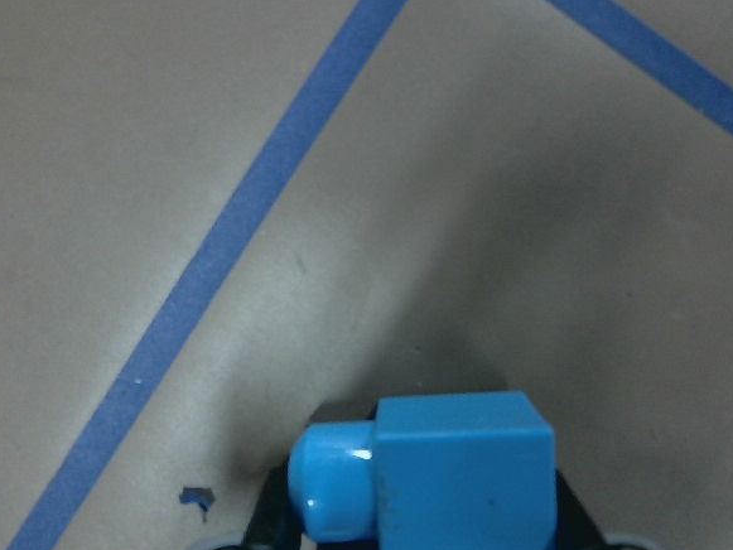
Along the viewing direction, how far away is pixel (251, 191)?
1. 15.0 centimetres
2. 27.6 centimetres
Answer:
1
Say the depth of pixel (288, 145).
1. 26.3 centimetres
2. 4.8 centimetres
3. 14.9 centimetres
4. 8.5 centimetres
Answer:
3
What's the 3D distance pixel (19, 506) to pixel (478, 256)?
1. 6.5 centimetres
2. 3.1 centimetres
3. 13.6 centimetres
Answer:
3
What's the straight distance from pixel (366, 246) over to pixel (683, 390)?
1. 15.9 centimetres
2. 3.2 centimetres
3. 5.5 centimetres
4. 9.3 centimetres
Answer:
4
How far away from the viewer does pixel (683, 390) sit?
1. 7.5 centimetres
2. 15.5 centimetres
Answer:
2
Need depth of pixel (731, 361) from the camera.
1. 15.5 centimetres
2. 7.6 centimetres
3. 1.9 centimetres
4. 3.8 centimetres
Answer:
1
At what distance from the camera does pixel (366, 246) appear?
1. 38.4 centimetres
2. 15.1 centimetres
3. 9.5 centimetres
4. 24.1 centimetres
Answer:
2
